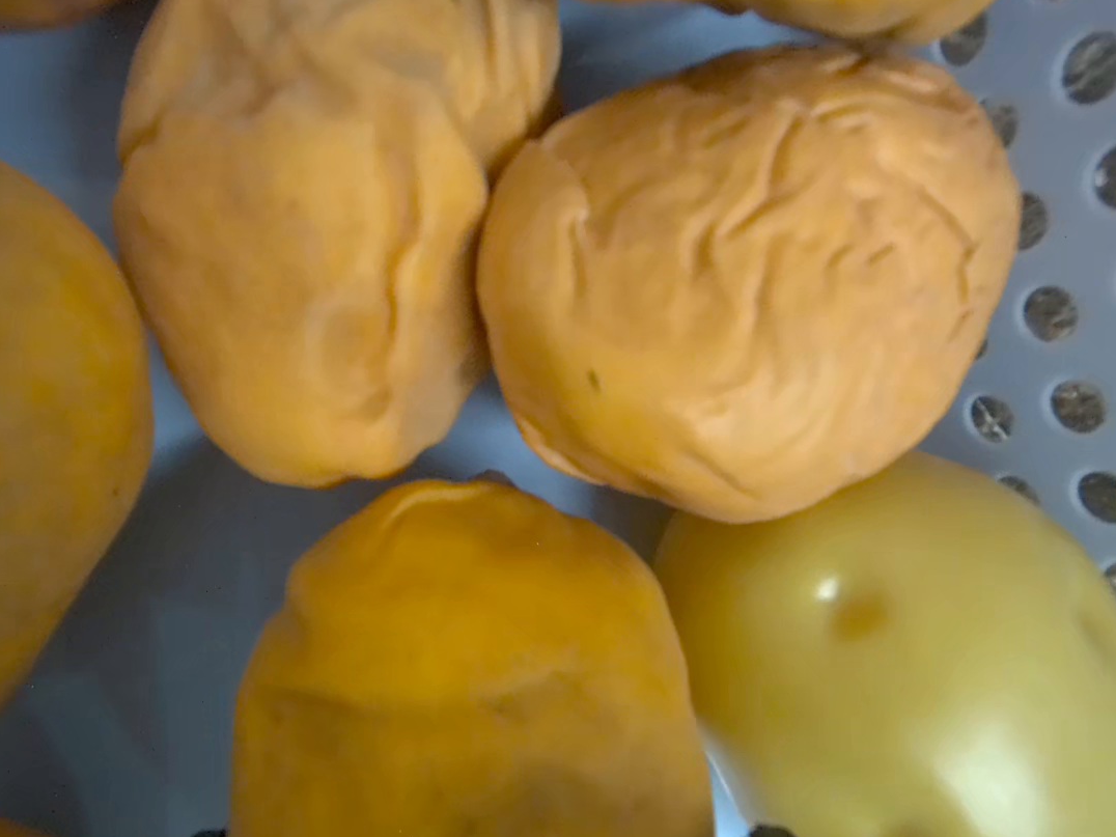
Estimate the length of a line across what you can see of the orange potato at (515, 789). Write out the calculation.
Actual size ~ 5.6 cm
Edge pixels: (232, 789), (710, 789)
Apparent size = 710 - 232 = 478 px
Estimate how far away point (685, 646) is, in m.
0.108
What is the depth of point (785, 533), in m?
0.100
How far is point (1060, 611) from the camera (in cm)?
9.6
